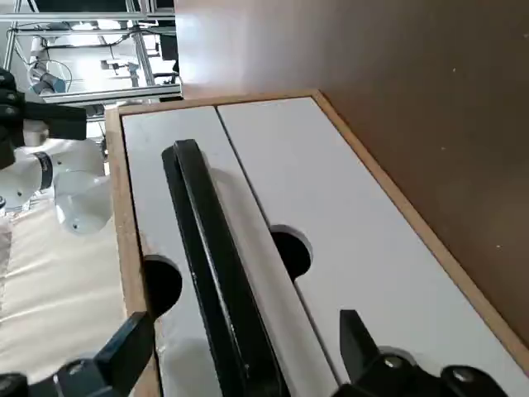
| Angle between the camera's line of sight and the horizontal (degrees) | 18 |
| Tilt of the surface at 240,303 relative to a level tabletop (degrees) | 88 |
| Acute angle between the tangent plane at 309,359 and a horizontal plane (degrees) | 89 |
